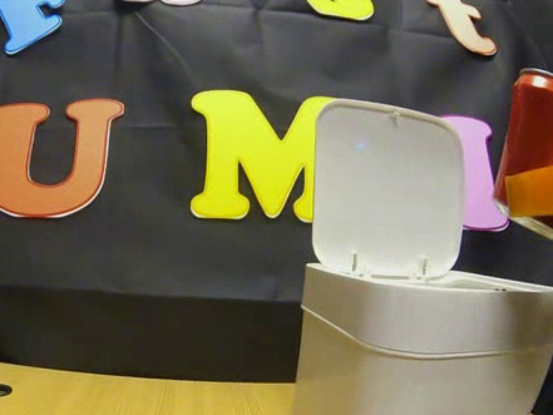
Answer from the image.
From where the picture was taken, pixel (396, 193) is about 43 centimeters away.
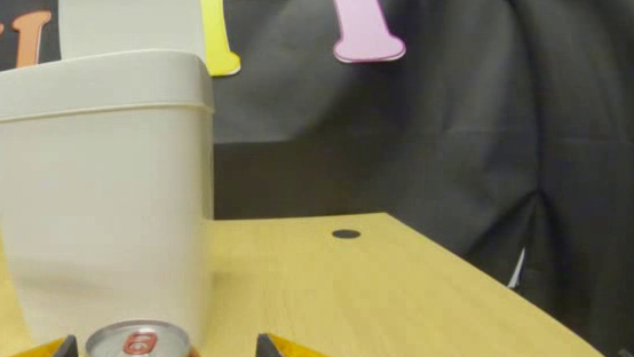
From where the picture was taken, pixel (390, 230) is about 71 centimeters away.
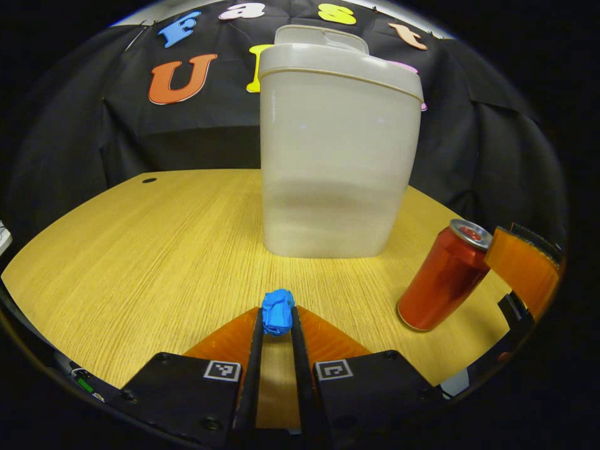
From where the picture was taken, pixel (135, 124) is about 51 centimeters away.
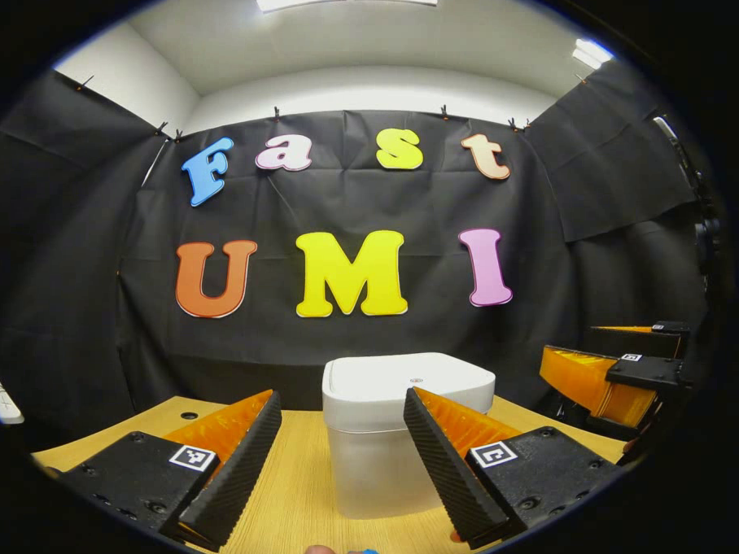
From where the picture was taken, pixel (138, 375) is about 59 centimeters away.
